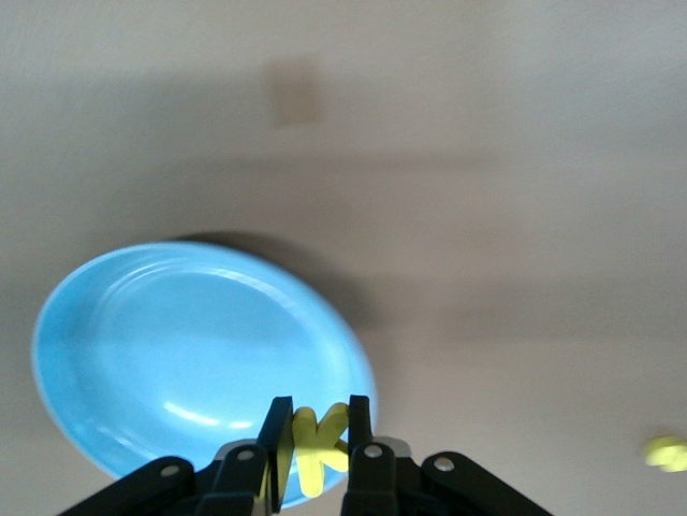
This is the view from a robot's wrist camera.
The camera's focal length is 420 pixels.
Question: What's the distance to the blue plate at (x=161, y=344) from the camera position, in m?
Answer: 0.252 m

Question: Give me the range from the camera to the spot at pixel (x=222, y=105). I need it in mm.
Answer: 200 mm

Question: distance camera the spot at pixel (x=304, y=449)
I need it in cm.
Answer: 14.9 cm

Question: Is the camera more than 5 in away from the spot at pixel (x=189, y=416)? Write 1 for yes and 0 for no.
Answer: 1

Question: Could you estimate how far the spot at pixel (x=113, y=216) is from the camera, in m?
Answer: 0.227 m

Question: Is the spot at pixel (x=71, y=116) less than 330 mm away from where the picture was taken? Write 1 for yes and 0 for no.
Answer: 1

